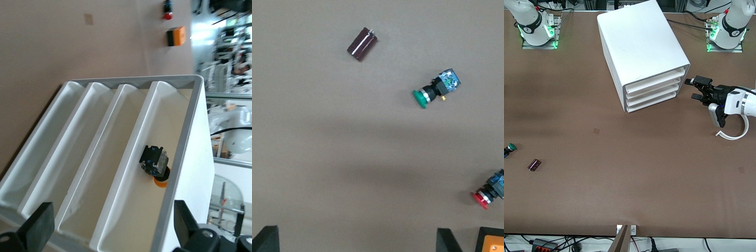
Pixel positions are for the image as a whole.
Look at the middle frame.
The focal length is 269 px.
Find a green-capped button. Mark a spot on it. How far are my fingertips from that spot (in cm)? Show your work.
Where the fingertips would meet: pixel (360, 233), depth ≈ 16.4 cm
Green-capped button: pixel (437, 88), depth ≈ 46.7 cm
Forward = object depth - fingertip depth = 46.7 - 16.4 = 30.3 cm
Right of the fingertips ≈ 11.4 cm
Down from the fingertips ≈ -14.3 cm
Straight-line distance = √(forward² + right² + down²) = √(30.3² + 11.4² + (-14.3)²) = 35.4 cm
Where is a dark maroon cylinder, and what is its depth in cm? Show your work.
Pixel: (362, 44)
Edge pixels: (352, 56), (372, 31)
Size in the image = √((372 - 352)² + (56 - 31)²) = 32 px
Physical size ≈ 5.4 cm
Depth = focal length · physical size / size in the image = 269 · 5.4 / 32 = 45.4 cm
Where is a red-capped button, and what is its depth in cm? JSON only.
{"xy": [494, 189], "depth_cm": 50.2}
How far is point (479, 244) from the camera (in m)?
0.534
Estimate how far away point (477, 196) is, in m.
0.509
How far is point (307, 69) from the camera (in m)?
0.496
